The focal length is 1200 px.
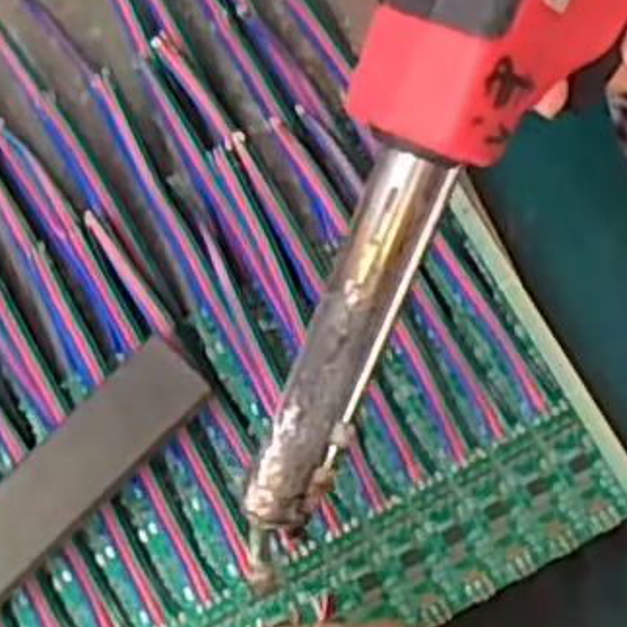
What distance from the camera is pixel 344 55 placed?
32.8 cm

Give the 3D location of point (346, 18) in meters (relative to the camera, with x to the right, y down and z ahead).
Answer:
(0.009, -0.080, 0.333)

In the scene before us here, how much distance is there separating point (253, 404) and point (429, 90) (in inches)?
4.13

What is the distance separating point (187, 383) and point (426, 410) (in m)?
0.06

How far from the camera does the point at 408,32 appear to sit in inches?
9.17

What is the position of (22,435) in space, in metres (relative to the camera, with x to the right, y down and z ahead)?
(-0.072, 0.030, 0.296)

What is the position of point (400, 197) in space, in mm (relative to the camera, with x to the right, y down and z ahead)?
(17, -23, 243)

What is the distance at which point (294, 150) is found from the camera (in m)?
0.31

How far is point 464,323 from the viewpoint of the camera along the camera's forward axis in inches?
12.21

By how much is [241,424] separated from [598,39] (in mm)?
122

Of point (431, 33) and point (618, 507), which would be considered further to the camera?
point (618, 507)

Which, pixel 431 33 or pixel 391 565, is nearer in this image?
pixel 431 33

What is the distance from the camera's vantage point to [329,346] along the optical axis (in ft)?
0.82

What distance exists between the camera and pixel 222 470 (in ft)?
0.98

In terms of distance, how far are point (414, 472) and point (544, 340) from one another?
4.9cm

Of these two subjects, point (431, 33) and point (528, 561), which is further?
point (528, 561)

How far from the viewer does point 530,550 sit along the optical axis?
29.6cm

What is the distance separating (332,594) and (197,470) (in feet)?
0.15

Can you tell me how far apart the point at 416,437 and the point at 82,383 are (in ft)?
0.28

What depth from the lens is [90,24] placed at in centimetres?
32.9

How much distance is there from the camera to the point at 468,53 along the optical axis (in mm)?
227
